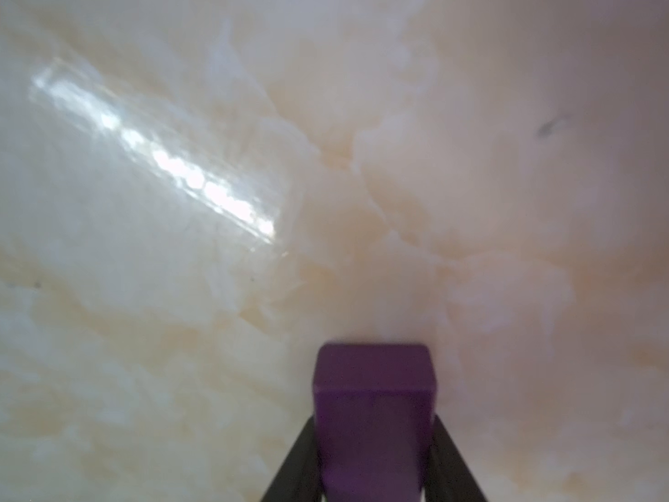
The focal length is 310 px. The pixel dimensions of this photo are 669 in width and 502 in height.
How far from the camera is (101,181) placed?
0.227ft

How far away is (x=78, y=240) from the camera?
7.6 centimetres

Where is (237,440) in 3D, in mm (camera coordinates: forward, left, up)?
(102, 31, -57)

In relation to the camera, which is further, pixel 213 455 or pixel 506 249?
pixel 213 455

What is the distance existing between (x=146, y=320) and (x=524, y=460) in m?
0.12

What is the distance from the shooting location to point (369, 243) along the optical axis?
0.07 metres

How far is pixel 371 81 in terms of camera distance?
0.06 meters

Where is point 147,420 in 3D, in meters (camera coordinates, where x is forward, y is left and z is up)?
(0.101, 0.057, -0.049)

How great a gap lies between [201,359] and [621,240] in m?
0.11

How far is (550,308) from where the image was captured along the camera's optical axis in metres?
0.07

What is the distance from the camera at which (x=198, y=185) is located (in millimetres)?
67

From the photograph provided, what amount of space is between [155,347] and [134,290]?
0.02 metres

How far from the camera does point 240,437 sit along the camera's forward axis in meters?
0.10

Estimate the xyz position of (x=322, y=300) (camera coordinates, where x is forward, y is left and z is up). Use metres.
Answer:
(0.076, 0.002, -0.011)

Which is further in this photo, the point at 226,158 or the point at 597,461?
the point at 597,461

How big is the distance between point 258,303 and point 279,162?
0.109ft

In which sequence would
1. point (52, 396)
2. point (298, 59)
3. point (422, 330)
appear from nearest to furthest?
point (298, 59) → point (422, 330) → point (52, 396)

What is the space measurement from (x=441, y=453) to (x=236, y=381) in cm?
5.9

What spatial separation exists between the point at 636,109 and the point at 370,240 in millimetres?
56

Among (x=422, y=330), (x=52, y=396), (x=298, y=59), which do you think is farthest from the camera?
(x=52, y=396)

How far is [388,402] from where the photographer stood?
71 millimetres

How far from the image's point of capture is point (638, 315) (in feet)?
0.23

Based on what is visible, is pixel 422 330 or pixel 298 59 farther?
pixel 422 330
